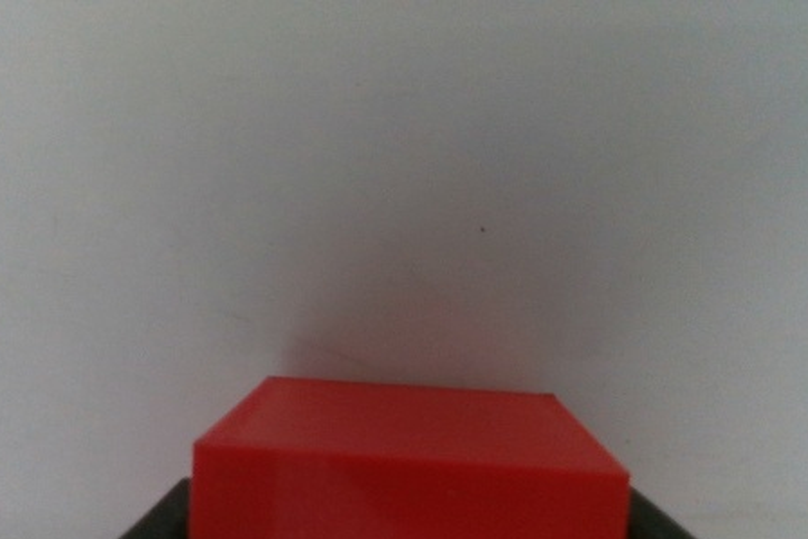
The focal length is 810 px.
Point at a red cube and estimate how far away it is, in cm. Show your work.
Position in the image: (406, 525)
Edges: (190, 513), (626, 513)
Size in pixels = 626 - 190 = 436 px
Real size ~ 5.1 cm
Distance = focal length * real size / size in pixels = 810 * 5.1 / 436 = 9.5 cm
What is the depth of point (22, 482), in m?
0.147
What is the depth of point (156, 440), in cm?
14.4
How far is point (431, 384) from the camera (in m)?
0.141
